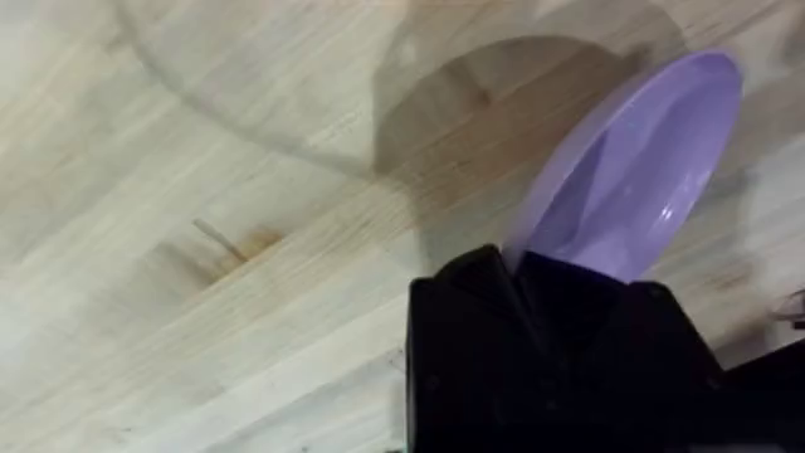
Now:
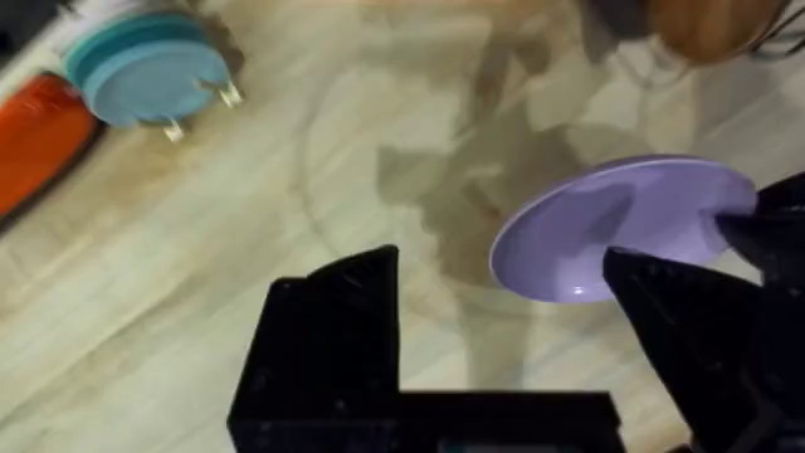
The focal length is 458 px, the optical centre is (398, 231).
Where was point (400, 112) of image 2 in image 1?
out of view
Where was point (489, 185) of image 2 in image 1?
[479, 50]
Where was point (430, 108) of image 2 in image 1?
out of view
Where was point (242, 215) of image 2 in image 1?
[28, 98]
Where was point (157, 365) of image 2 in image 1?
out of view
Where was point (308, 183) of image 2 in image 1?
[145, 37]
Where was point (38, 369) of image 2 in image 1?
out of view
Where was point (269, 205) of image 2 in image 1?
[78, 79]
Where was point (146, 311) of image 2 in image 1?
out of view
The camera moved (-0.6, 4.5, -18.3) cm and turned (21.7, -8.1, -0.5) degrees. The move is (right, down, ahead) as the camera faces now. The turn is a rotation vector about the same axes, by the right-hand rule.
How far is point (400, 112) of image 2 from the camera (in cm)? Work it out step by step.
In image 1: out of view, so can't triangulate
Estimated depth ~ 44.7 cm
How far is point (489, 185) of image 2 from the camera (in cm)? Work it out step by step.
In image 1: (479, 50)
Lens distortion: small
With the camera's turn undone = (479, 50) rotated by (-21.7, 8.1, 0.5) degrees = (541, 230)
Disparity in x = 541 - 489 = 52 px
Pixels from centre = 541 - 398 = 143 px
Depth = (focal length * move right - pixels from centre * move ahead) / disparity = (458 * (-0.6) - 143 * (-18.3)) / 52 = (-274.8 - (-2616.9)) / 52 = 2342.1 / 52 = 45.0 cm
